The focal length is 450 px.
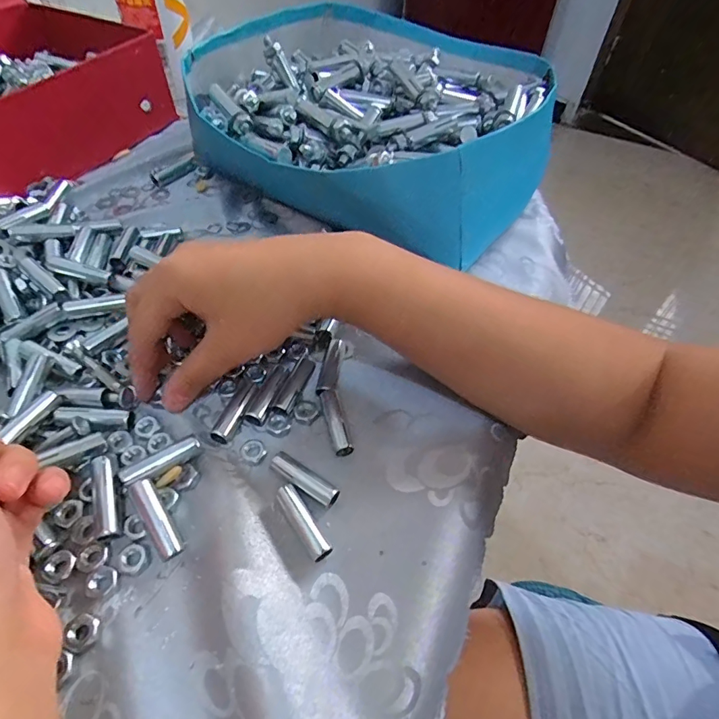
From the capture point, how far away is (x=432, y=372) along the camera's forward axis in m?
0.262

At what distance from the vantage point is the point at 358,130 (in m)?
0.307

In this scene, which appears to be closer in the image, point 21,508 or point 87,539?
point 21,508

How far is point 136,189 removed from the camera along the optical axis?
0.403 m

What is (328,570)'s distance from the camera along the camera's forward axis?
0.216 m

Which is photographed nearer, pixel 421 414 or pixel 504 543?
pixel 421 414

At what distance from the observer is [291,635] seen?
0.638 feet

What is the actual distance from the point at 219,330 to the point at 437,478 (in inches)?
5.51

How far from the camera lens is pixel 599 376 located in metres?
0.245

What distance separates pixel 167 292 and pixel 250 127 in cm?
16.3

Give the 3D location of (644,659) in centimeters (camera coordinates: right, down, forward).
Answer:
(19.0, 20.1, 30.2)

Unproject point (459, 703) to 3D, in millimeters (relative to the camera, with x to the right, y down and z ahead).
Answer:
(59, 202, 266)

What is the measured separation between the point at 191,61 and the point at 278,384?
0.888ft

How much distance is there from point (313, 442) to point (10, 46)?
509 millimetres

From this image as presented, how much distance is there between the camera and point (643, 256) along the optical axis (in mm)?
1672

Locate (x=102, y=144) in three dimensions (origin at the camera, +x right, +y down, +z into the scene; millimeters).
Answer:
(-239, -200, 420)

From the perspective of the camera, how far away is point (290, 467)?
0.238 metres

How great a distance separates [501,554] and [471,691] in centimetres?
78.1

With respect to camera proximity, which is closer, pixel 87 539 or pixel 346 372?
pixel 87 539

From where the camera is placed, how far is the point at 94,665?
7.49 inches

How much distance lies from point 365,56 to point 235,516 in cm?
37.6

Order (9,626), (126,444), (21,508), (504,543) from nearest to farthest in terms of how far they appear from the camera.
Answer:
(9,626), (21,508), (126,444), (504,543)

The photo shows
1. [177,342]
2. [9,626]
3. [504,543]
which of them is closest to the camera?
[9,626]
